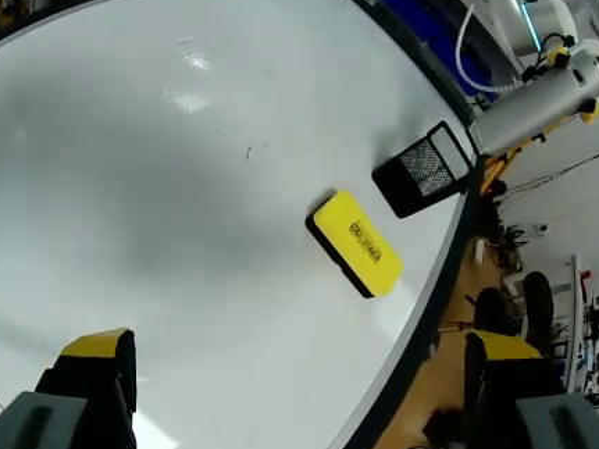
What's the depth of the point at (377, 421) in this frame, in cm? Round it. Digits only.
26
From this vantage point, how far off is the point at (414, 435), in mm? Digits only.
1189
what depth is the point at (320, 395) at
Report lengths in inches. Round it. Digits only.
9
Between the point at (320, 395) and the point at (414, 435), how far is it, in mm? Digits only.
1499
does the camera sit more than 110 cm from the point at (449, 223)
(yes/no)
no
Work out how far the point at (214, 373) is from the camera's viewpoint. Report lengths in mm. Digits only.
201
